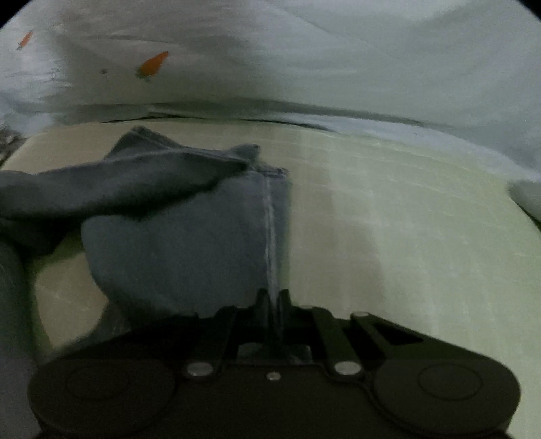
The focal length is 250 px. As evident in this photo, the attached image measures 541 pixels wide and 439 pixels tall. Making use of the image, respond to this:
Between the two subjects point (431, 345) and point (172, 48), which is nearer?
point (431, 345)

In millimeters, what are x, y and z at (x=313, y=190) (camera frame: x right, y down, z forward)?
(41, -49, 264)

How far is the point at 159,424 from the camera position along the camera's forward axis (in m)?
0.035

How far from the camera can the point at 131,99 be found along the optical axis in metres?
0.367

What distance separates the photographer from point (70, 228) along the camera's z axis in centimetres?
19.9

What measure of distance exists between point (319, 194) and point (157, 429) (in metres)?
0.249

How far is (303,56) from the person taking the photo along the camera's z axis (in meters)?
0.288

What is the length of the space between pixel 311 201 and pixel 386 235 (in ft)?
0.269

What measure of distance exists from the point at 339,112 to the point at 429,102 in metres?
0.159

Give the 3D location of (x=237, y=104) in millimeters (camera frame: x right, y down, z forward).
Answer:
(-59, -210, 363)

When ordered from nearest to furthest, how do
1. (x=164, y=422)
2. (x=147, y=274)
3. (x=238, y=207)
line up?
1. (x=164, y=422)
2. (x=147, y=274)
3. (x=238, y=207)

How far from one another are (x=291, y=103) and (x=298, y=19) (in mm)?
138

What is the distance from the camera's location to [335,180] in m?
0.280

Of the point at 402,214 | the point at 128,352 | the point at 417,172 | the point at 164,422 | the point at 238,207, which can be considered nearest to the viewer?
the point at 164,422

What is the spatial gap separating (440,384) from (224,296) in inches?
5.30

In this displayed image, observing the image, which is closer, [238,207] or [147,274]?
[147,274]

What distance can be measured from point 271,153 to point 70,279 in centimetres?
27.0

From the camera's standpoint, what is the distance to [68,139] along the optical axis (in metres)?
0.360

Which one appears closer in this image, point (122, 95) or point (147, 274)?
point (147, 274)

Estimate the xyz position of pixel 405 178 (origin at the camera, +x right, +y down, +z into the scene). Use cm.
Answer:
(17.5, -7.7, 29.9)

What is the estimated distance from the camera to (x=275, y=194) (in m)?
0.228

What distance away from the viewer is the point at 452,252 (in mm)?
213

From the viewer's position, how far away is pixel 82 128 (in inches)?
15.54
